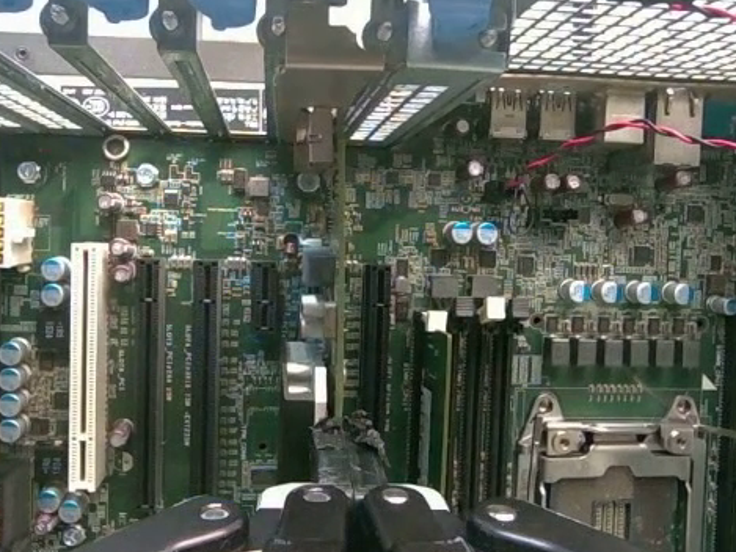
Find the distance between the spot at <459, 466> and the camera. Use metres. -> 0.238 metres
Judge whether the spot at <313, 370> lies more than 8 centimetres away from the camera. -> yes
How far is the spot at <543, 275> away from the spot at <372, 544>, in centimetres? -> 15.9 centimetres
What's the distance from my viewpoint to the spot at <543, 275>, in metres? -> 0.241 metres
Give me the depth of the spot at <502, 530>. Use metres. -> 0.100 metres
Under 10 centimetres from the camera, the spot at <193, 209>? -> no
